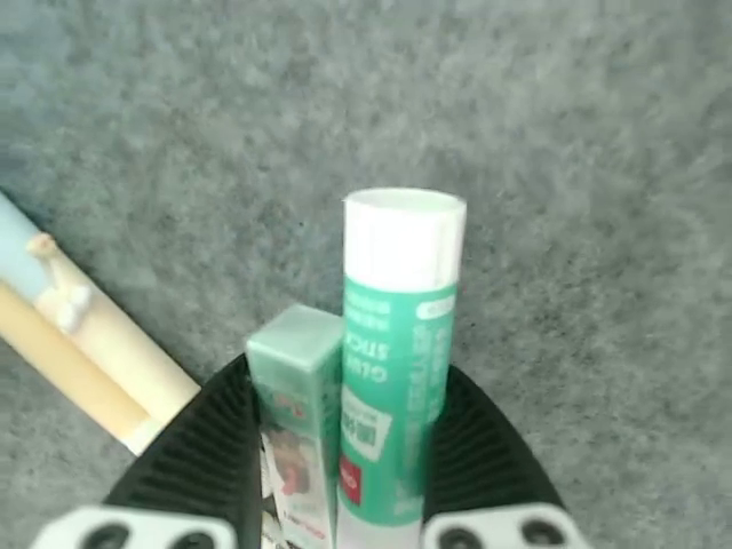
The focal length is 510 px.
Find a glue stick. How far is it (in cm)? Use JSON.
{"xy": [403, 248], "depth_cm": 7.6}
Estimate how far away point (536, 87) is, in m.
0.116
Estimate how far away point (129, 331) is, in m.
0.117
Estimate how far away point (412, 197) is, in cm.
8.7
